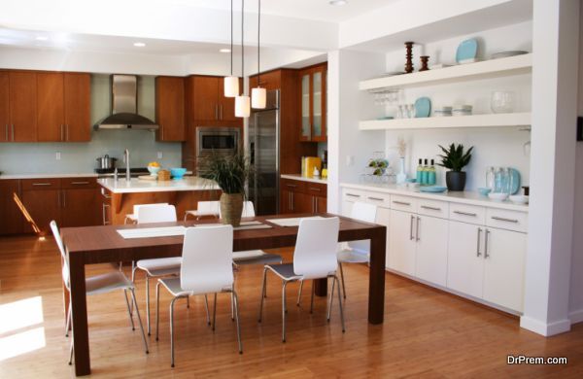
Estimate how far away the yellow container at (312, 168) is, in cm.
725.0
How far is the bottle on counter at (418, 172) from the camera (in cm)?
580.1
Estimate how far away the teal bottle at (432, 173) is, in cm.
566.0
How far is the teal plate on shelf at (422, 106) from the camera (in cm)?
570.7
